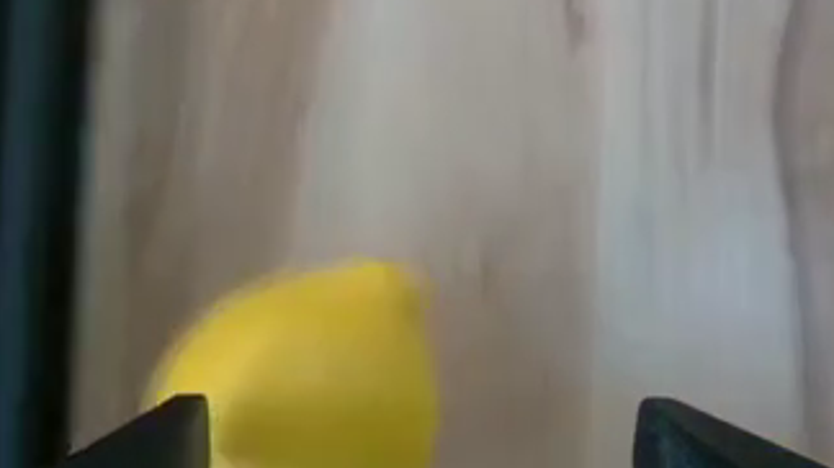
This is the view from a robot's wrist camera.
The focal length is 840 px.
Give the along-axis distance from the fingertip plane to the lemon. Report lengths in mm. Digits only.
20
hand lined up w/ the lemon to within 10 millimeters? Write 1 for yes and 0 for no.
0
